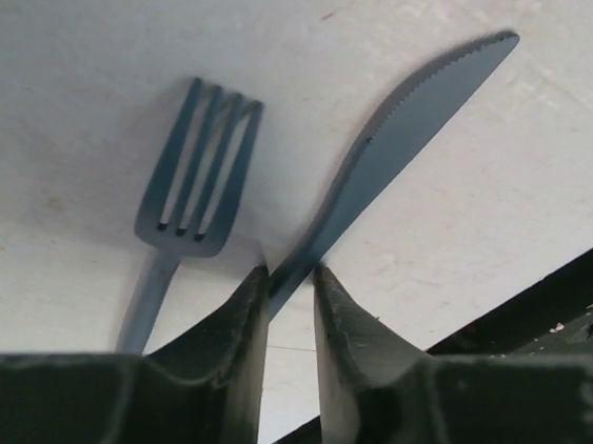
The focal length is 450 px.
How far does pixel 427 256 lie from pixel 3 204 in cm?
12.7

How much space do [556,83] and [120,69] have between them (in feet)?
0.32

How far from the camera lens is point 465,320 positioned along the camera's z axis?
0.17 m

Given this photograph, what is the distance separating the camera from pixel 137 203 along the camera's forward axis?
4.99 inches

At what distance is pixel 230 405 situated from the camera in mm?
54

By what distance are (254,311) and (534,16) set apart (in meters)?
0.09

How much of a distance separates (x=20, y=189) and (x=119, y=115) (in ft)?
0.13

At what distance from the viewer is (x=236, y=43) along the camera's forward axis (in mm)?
94

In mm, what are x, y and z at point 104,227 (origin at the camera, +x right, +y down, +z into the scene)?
(-57, 2, 134)

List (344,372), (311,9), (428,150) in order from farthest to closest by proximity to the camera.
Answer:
(428,150), (311,9), (344,372)

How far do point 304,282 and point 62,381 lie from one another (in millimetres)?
123

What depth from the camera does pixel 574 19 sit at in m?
0.09

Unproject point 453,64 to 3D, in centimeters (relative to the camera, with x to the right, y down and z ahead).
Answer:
(3.4, -3.4, 9.6)

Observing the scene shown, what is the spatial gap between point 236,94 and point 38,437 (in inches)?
3.33

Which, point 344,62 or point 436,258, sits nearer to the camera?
point 344,62

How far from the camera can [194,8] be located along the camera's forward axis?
89mm

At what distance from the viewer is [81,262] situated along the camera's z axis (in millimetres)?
145

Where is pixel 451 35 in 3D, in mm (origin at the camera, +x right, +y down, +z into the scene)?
(32, -39, 93)

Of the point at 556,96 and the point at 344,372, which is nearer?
the point at 344,372

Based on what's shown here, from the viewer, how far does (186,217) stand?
0.388 feet

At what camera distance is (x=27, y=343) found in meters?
0.18

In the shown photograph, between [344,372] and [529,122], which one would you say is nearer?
[344,372]

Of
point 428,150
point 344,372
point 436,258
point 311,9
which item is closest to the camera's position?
point 344,372
